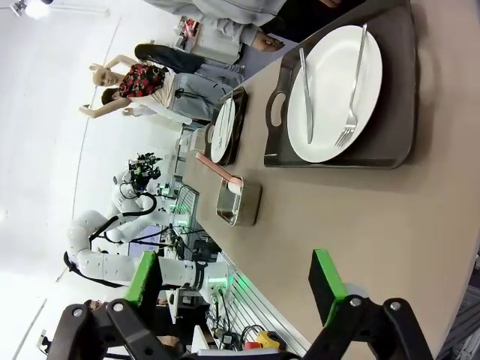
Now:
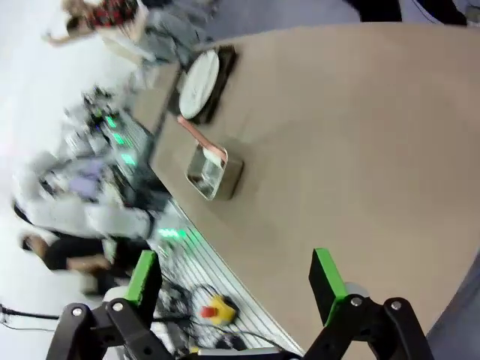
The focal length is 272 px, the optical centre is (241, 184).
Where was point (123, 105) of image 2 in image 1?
[173, 172]
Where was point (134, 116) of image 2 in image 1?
[183, 181]
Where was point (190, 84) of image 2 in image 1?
[217, 133]
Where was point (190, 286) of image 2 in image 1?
[242, 329]
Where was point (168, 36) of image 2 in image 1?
[197, 96]
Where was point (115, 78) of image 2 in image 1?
[161, 147]
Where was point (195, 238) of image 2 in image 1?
[242, 282]
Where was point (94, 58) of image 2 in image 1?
[139, 131]
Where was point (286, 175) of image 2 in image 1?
[296, 186]
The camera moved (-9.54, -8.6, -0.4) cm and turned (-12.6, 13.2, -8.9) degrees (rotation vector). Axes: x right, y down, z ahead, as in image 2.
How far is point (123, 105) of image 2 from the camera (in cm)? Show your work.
In image 1: (173, 172)
Lens distortion: too large to triangulate
Depth ≈ 389.1 cm
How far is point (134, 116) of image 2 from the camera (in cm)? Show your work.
In image 1: (183, 181)
Lens distortion: too large to triangulate
Depth ≈ 256.7 cm
